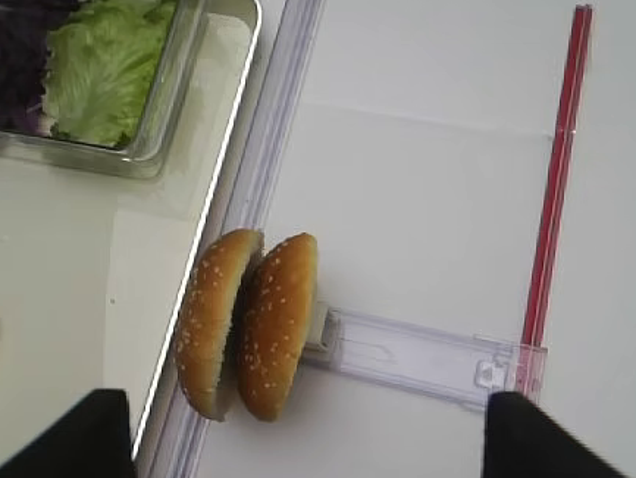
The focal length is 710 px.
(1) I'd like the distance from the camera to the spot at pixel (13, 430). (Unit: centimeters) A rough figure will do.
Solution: 39 cm
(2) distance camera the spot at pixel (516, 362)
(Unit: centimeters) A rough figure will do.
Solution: 37 cm
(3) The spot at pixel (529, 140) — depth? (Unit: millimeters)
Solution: 414 mm
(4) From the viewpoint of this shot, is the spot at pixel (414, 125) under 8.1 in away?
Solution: nope
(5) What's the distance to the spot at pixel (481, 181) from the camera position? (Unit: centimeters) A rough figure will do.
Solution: 41 cm
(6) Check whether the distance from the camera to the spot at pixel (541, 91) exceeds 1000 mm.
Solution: nope
